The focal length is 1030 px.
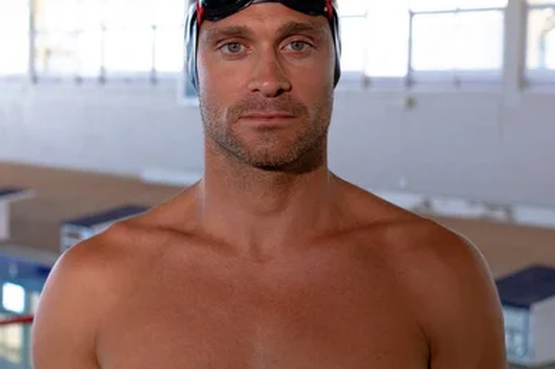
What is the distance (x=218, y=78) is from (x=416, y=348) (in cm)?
49

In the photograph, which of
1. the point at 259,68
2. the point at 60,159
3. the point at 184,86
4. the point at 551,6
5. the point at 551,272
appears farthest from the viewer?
the point at 60,159

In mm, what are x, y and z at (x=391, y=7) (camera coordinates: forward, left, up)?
(15404, -1705, 2648)

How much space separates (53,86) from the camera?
71.9 ft

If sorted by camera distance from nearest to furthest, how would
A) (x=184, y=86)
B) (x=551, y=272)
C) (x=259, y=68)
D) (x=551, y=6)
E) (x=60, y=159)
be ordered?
(x=259, y=68) → (x=551, y=272) → (x=551, y=6) → (x=184, y=86) → (x=60, y=159)

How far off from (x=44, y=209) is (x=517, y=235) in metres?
6.33

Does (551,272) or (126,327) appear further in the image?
(551,272)

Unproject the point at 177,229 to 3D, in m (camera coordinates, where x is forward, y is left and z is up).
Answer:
(1.68, 0.16, -0.07)

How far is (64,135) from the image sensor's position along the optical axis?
21687mm

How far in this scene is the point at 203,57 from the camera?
149 centimetres

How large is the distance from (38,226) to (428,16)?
20.6ft

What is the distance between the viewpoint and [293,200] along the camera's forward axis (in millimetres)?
1599

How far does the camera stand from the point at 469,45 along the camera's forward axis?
14277 millimetres

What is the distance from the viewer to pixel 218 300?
158 centimetres

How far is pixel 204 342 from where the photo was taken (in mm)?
1556

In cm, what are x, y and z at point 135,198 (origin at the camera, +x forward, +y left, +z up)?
(1560, 215, -21)

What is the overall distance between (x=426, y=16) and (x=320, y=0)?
44.8ft

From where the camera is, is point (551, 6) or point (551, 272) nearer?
point (551, 272)

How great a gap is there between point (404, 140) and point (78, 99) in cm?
858

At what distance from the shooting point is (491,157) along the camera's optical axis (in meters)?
14.0

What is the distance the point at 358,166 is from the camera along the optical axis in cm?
1576

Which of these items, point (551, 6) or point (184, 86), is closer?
point (551, 6)

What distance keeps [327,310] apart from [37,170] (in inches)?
801
